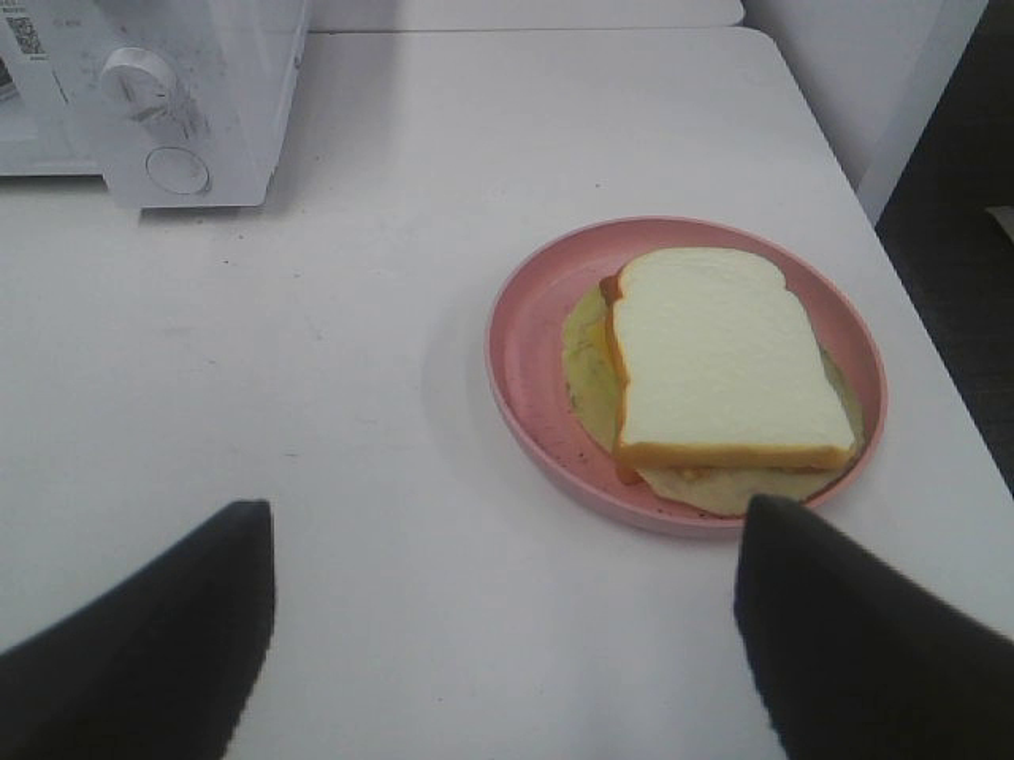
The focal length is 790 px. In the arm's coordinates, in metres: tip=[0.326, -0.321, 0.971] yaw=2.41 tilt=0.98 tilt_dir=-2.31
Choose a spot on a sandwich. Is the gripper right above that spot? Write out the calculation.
Sandwich: at (721, 364)
Where the gripper would land: below the picture
Gap right in the picture ≈ 0.112 m
Gap up in the picture ≈ 0.168 m
Picture right, in the arm's axes = (cos(yaw), sin(yaw)) = (cos(2.41), sin(2.41)) = (-0.744, 0.668)
Picture up, in the arm's axes = (-sin(yaw), cos(yaw)) = (-0.668, -0.744)
Move = gap right × picture right + gap up × picture up = 0.112 × (-0.744, 0.668) + 0.168 × (-0.668, -0.744) = (-0.196, -0.050) m
Target = tip + move = (0.326, -0.321) + (-0.196, -0.050) = (0.130, -0.371) m
Length of the move = √((-0.196)² + (-0.050)²) = 0.202 m
Lined up (within 0.02 m)? 0.202 ≥ 0.02, so no
